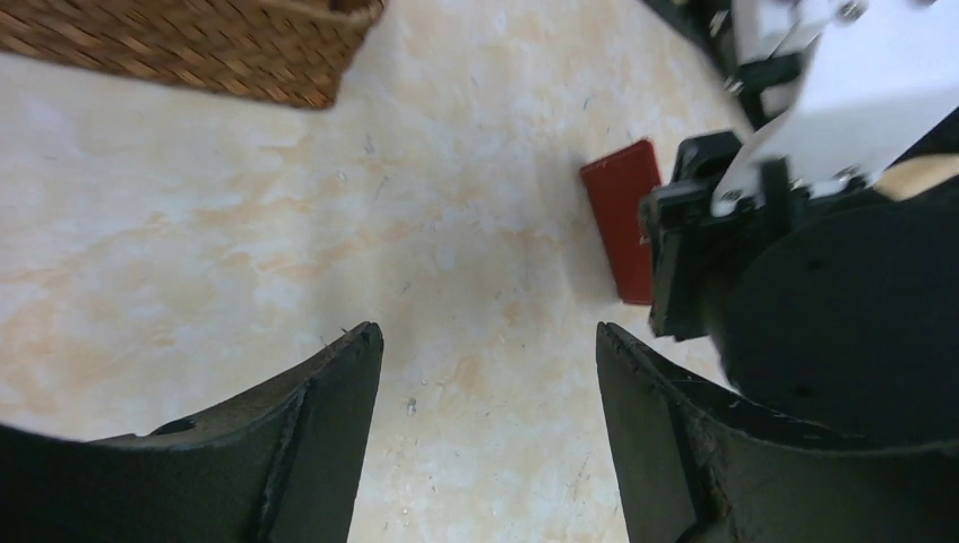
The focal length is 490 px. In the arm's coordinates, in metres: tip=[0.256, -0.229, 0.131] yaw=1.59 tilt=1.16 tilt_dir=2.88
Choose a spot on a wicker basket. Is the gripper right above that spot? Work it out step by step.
Wicker basket: pixel (261, 50)
Spot straight below the gripper: (359, 351)
Offset right in the image ≈ -0.065 m
Offset up in the image ≈ 0.118 m
Image right, in the arm's axes = (cos(yaw), sin(yaw)) = (cos(1.59), sin(1.59)) = (-0.019, 1.000)
Image up, in the arm's axes = (-sin(yaw), cos(yaw)) = (-1.000, -0.019)
Move = offset right × image right + offset up × image up = -0.065 × (-0.019, 1.000) + 0.118 × (-1.000, -0.019) = (-0.117, -0.067) m
Goal = tip + move = (0.256, -0.229) + (-0.117, -0.067) = (0.139, -0.296) m
Distance to move = √((-0.117)² + (-0.067)²) = 0.135 m
Lined up (within 0.02 m)? 0.135 ≥ 0.02, so no
